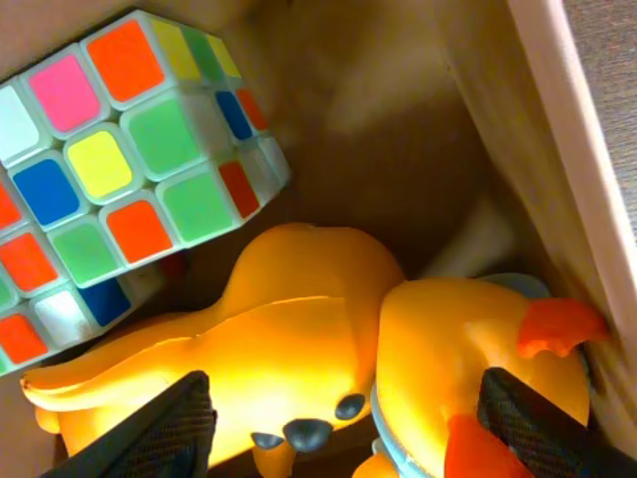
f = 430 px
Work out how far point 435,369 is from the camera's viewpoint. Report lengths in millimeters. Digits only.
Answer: 98
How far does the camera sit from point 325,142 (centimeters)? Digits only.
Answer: 15.8
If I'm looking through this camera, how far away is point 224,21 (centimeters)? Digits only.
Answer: 15.1
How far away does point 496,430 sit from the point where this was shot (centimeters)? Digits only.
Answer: 8.5
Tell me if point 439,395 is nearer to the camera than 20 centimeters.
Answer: yes
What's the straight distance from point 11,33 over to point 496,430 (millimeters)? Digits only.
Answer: 132
